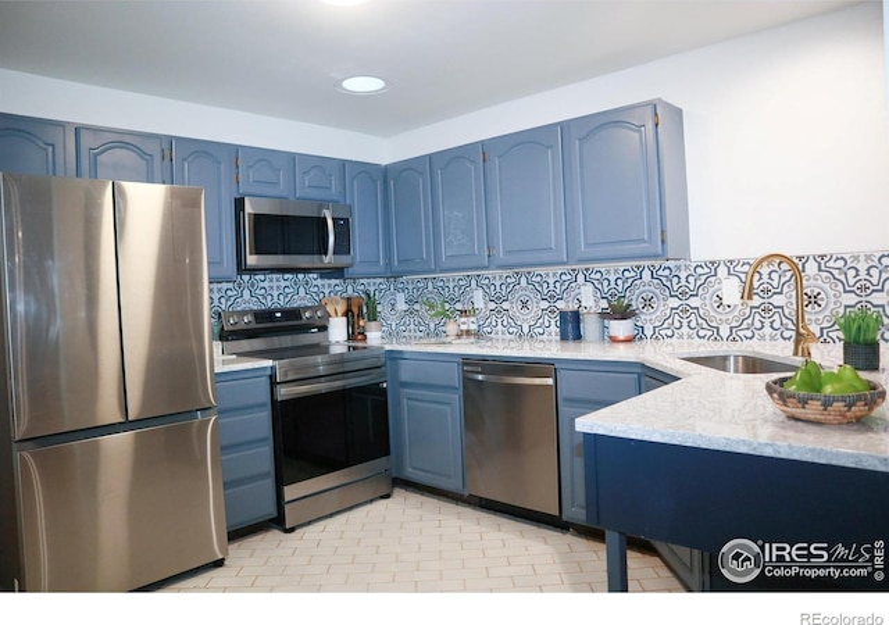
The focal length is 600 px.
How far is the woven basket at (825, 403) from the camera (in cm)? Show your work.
Edges: (767, 394), (885, 400)
Physical size ≈ 24.9 cm
Size in the image = √((885 - 767)² + (400 - 394)²) = 118 px
Depth = focal length · physical size / size in the image = 600 · 24.9 / 118 = 126.6 cm
